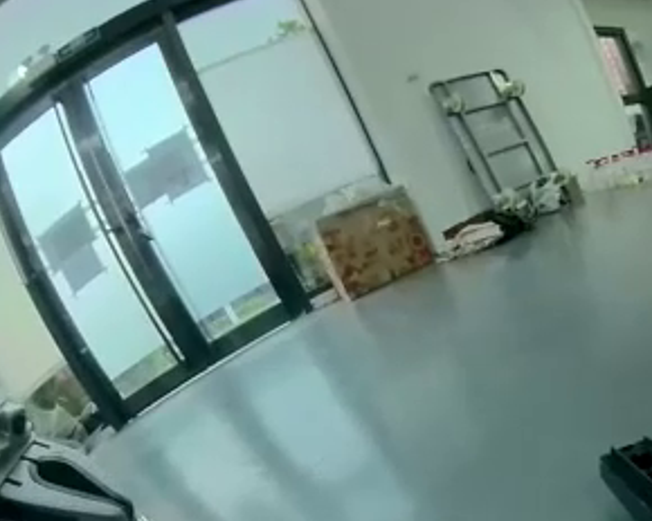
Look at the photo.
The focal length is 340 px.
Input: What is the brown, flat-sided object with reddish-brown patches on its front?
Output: It looks like a cardboard box or a large piece of cardboard.
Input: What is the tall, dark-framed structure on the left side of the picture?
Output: Glass doors
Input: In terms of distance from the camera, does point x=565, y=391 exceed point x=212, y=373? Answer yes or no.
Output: No.
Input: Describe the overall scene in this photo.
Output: The photo shows a tilted view of an indoor space with a smooth, shiny grey floor and pale walls. Dark-framed glass doors let in daylight on the left, and a few items, including something made of brown cardboard and a metal frame, are set along the wall.
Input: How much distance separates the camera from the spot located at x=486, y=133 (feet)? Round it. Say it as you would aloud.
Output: Seven feet.
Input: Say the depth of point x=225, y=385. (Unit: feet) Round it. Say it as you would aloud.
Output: Five feet.
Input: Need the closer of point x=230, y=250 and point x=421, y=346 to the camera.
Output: Point x=421, y=346.
